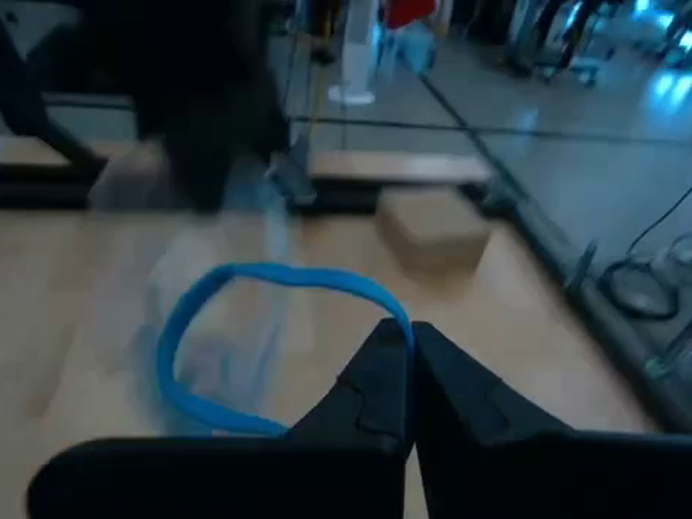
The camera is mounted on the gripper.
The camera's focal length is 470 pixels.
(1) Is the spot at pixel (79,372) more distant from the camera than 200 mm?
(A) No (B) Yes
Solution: B
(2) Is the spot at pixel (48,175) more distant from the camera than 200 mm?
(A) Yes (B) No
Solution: A
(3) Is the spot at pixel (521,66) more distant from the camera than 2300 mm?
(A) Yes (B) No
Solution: A
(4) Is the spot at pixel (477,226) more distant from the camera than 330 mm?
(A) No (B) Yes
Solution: B
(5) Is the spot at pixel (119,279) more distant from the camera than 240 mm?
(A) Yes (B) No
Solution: A
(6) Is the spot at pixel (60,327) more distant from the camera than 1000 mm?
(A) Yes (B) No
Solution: B
